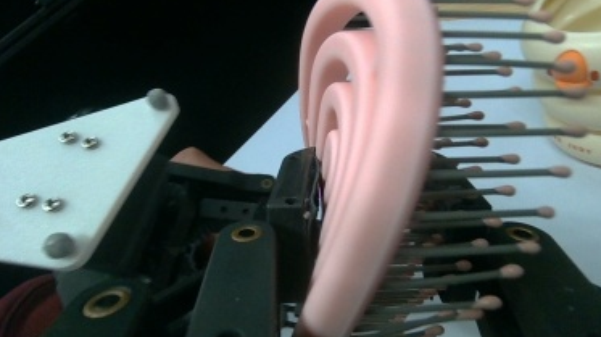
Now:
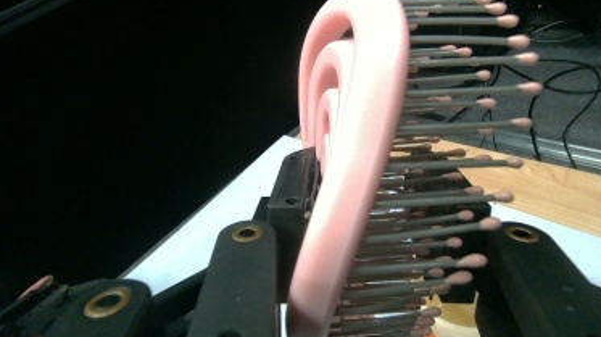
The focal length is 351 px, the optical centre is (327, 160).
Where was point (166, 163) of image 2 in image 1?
[244, 108]
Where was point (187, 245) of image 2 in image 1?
[270, 136]
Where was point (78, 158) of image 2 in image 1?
hidden
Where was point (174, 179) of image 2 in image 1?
[253, 124]
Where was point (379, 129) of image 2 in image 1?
moved
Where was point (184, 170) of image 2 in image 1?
[261, 114]
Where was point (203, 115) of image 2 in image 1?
[274, 59]
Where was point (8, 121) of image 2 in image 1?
[108, 70]
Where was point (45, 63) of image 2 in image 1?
[131, 14]
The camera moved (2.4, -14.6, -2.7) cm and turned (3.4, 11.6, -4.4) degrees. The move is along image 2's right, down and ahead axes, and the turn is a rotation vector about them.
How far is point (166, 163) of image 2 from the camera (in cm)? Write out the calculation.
Match in image 1: (244, 108)
Lens distortion: small
Without the rotation = (244, 108) rotated by (-3.4, -11.6, 4.4) degrees = (169, 117)
Shift in y = 117 - 163 = -46 px
Pixels from centre = 117 - 160 = -43 px
Depth = (focal length * move down - pixels from centre * move ahead) / shift = (351 * (-14.6) - (-43) * (-2.7)) / (-46) = (-5124.6 - 116.1) / (-46) = -5240.7 / (-46) = 113.9 cm
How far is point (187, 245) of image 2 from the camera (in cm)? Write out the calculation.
Match in image 1: (270, 136)
Lens distortion: small
Without the rotation = (270, 136) rotated by (-3.4, -11.6, 4.4) degrees = (195, 149)
Shift in y = 149 - 245 = -96 px
Pixels from centre = 149 - 160 = -11 px
Depth = (focal length * move down - pixels from centre * move ahead) / shift = (351 * (-14.6) - (-11) * (-2.7)) / (-96) = (-5124.6 - 29.7) / (-96) = -5154.3 / (-96) = 53.7 cm
